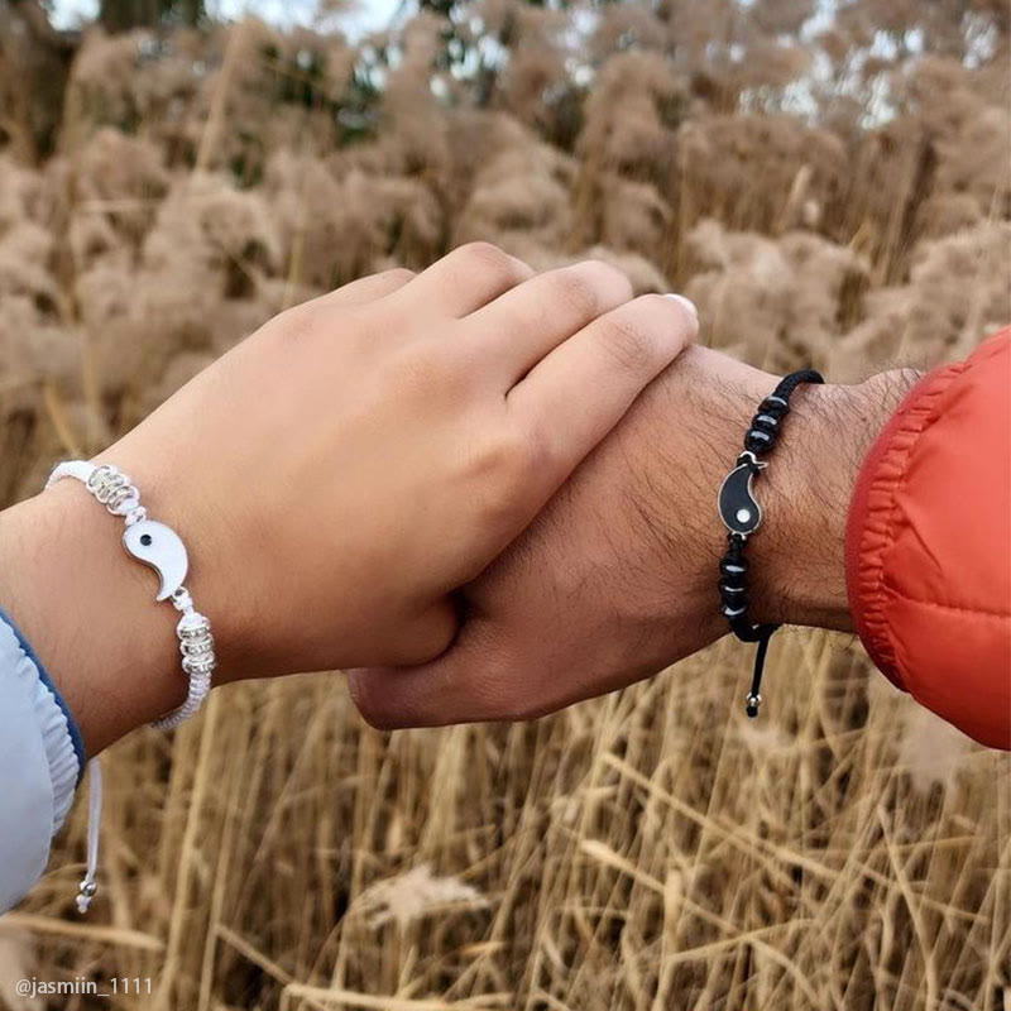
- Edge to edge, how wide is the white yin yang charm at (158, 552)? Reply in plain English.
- Best guess: 0.4 in.
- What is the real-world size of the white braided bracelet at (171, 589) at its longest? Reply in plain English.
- I'd guess 3.6 in.
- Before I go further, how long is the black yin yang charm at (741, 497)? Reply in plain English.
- 0.7 in, roughly.
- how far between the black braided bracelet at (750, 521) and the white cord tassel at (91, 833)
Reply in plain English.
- It's about 6.2 in.
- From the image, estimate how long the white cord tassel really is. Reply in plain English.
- I'd guess 1.3 in.
